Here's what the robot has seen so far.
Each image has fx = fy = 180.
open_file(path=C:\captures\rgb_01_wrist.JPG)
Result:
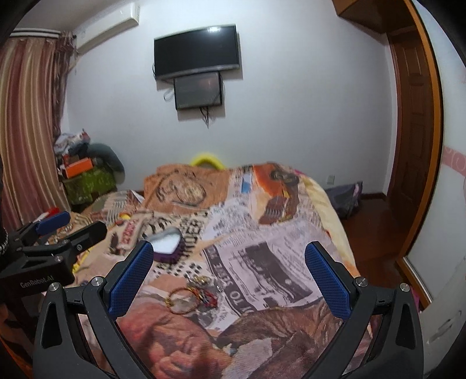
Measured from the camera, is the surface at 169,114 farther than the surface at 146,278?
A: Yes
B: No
A: Yes
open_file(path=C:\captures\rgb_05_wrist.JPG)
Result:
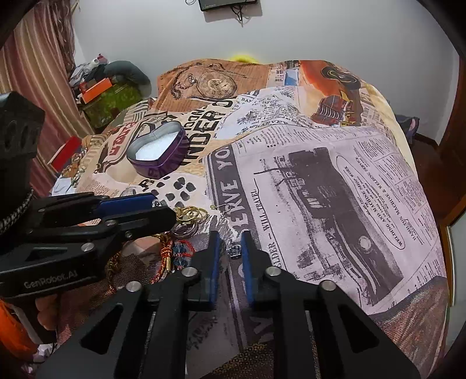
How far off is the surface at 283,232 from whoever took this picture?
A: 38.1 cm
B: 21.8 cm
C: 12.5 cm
C: 12.5 cm
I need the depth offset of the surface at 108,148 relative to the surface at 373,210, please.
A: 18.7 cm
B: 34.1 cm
A: 18.7 cm
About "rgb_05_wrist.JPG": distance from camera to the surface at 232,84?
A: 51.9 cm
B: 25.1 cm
A: 51.9 cm
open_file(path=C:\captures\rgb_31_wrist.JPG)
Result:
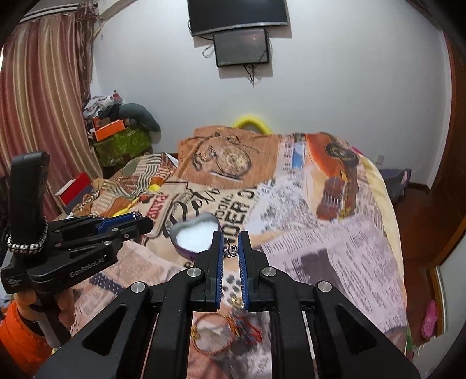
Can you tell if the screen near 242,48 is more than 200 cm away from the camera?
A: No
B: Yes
A: No
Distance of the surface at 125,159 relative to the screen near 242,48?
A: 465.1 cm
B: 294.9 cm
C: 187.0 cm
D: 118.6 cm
D: 118.6 cm
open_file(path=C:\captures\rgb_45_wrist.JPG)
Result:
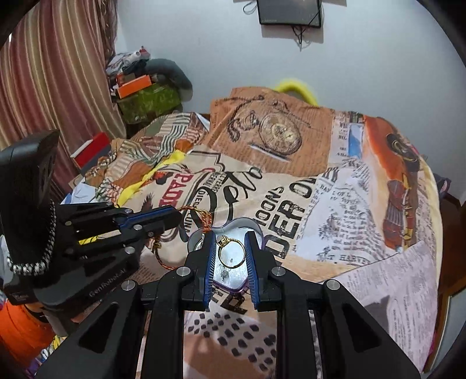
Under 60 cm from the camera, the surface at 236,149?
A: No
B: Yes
B: Yes
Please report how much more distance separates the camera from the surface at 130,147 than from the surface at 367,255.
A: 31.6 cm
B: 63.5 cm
B: 63.5 cm
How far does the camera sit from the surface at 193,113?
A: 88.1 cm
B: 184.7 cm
A: 88.1 cm
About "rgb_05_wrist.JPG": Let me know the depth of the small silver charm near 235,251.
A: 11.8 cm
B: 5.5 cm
A: 11.8 cm
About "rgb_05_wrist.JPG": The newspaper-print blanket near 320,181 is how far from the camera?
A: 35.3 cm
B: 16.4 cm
B: 16.4 cm
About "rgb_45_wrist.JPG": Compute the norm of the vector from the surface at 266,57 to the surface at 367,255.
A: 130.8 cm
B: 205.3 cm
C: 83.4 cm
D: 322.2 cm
A: 130.8 cm
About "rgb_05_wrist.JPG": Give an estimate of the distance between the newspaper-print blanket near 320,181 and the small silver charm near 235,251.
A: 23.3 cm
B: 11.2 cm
B: 11.2 cm
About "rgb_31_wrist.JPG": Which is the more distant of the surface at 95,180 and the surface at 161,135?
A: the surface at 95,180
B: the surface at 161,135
B: the surface at 161,135
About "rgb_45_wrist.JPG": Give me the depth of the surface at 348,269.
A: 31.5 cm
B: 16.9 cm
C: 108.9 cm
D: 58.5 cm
B: 16.9 cm
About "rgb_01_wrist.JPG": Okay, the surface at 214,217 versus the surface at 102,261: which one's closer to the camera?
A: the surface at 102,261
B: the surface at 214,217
A: the surface at 102,261
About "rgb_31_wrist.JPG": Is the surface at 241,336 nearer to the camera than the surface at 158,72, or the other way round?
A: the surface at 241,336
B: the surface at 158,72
A: the surface at 241,336
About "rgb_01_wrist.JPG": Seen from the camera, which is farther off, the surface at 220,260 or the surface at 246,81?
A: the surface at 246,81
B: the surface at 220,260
A: the surface at 246,81
